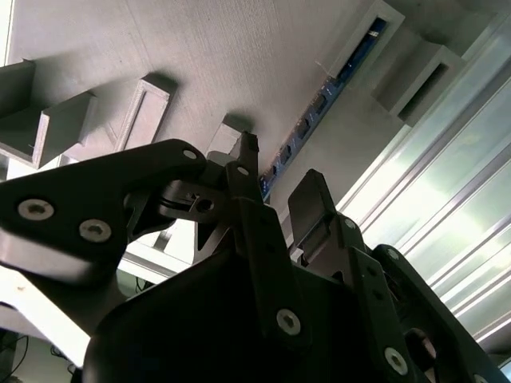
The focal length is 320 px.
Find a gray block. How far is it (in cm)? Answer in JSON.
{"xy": [155, 92], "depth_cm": 16.3}
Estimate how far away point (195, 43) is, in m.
0.160
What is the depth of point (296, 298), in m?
0.071
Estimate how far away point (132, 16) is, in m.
0.155
